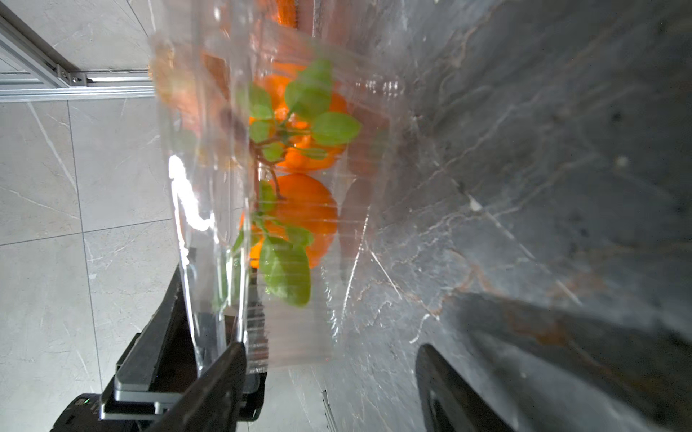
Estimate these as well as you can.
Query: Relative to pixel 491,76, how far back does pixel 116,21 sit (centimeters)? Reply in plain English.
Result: Something like 33.6 cm.
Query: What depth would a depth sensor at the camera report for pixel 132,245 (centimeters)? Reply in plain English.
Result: The depth is 50.3 cm.
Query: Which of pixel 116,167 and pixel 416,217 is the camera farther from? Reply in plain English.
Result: Pixel 116,167, I'd say.
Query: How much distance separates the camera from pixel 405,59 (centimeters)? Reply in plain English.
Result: The camera is 10.3 cm from pixel 405,59.
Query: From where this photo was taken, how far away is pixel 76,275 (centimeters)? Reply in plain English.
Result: I'd estimate 47.5 cm.
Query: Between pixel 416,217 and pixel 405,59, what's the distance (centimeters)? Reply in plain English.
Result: Straight line: 6.5 cm.
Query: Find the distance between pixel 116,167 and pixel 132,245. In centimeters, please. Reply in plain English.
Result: 15.7 cm or so.
